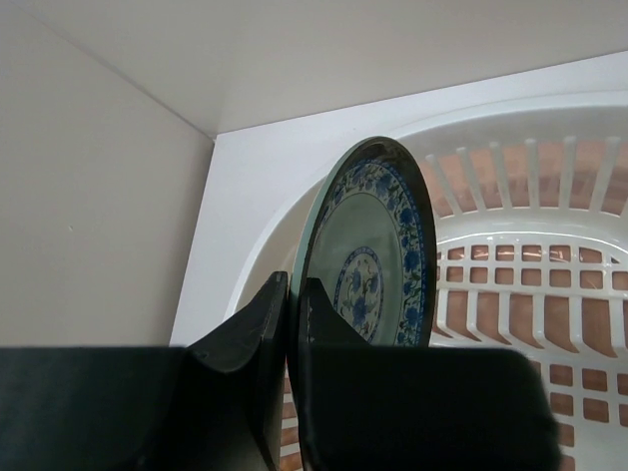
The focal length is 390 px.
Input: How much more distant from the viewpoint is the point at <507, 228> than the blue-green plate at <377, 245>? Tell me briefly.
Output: Around 15.8 cm, I think.
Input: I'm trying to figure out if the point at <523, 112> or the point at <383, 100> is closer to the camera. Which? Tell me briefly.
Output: Going with the point at <523, 112>.
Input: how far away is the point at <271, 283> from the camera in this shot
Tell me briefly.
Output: 13.1 cm from the camera.
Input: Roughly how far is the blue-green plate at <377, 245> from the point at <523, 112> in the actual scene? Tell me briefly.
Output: My estimate is 12.7 cm.
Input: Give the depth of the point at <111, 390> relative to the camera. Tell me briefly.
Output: Approximately 3.2 cm.
